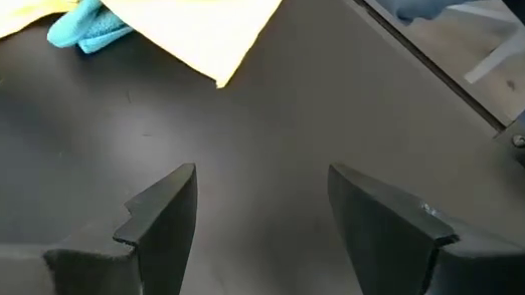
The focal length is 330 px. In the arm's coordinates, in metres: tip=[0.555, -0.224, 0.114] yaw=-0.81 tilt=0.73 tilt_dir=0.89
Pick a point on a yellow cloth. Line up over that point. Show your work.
Yellow cloth: at (204, 25)
Spot straight below the gripper: (271, 217)
Offset right in the picture ~ -0.043 m
Offset up in the picture ~ 0.135 m
Picture right, in the arm's axes = (cos(yaw), sin(yaw)) = (cos(-0.81), sin(-0.81)) = (0.689, -0.724)
Picture up, in the arm's axes = (-sin(yaw), cos(yaw)) = (0.724, 0.689)
Move = offset right * picture right + offset up * picture up = -0.043 * (0.689, -0.724) + 0.135 * (0.724, 0.689) = (0.068, 0.124) m
Target = tip + move = (0.555, -0.224) + (0.068, 0.124) = (0.623, -0.100) m
Length of the move = sqrt(0.068**2 + 0.124**2) = 0.141 m
Already lined up (within 0.02 m)? 0.141 >= 0.02, so no
